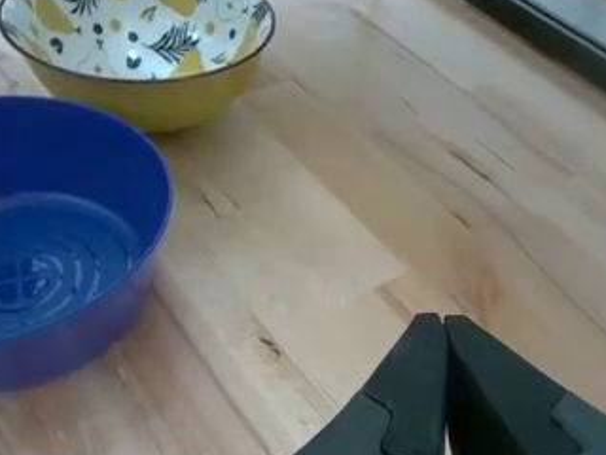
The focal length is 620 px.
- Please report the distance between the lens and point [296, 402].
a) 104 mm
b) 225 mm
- b)
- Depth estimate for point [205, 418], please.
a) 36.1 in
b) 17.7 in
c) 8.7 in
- c)
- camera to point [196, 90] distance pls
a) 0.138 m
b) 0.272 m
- b)
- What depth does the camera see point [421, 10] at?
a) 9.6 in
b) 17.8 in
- b)
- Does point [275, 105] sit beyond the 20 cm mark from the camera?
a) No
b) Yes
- b)
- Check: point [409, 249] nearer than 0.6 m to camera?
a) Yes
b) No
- a)
